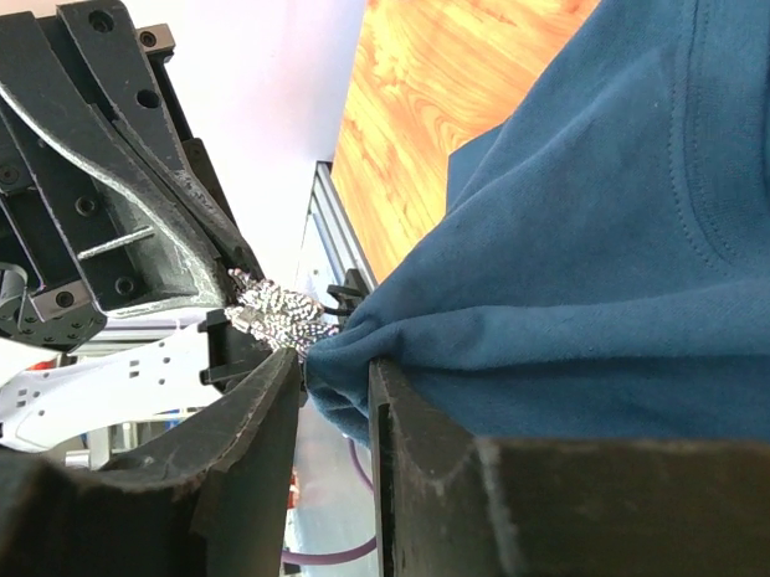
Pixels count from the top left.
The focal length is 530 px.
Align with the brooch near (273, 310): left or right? left
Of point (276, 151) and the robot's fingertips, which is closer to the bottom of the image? the robot's fingertips
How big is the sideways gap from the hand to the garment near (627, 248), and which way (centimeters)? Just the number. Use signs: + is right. 8
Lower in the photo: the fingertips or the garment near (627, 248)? the fingertips
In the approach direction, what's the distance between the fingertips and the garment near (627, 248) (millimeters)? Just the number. 26
